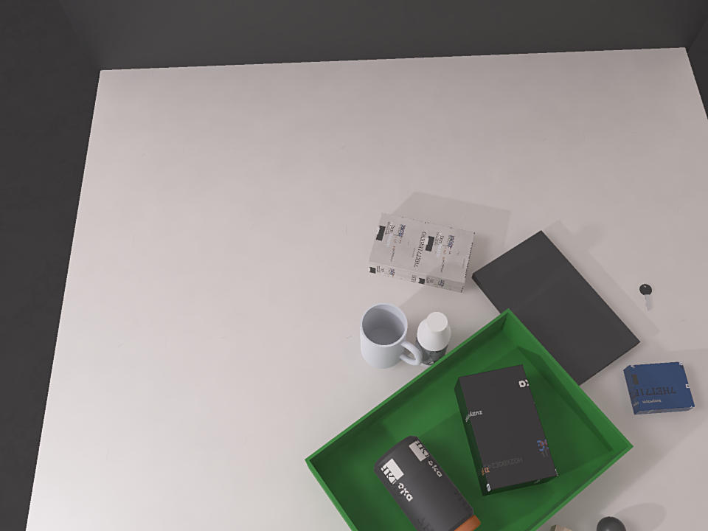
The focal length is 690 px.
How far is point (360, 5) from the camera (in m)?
1.241
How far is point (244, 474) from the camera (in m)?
1.027
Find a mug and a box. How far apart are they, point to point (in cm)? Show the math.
Mug: at (386, 332), depth ≈ 111.6 cm
Box: at (658, 388), depth ≈ 104.4 cm
Offset across the image ≈ 41.8 cm
Depth offset = 111.6 - 104.4 = 7.2 cm
Distance = √(offset across the image² + depth offset²) = √(41.8² + 7.2²) = 42.4 cm
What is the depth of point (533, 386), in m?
1.074
